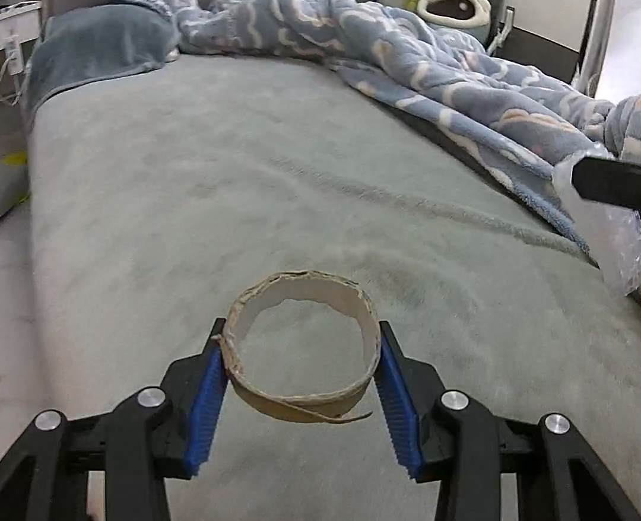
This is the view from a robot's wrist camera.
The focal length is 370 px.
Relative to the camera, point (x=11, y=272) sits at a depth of 73.3 centimetres.
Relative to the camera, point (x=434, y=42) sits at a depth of 77.2 centimetres.
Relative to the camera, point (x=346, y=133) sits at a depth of 47.4 centimetres.
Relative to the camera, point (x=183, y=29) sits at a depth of 80.9 centimetres.
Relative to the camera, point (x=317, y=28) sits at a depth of 71.5 centimetres.
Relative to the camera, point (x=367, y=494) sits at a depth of 15.3 centimetres.
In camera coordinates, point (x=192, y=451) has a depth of 6.5 centimetres.
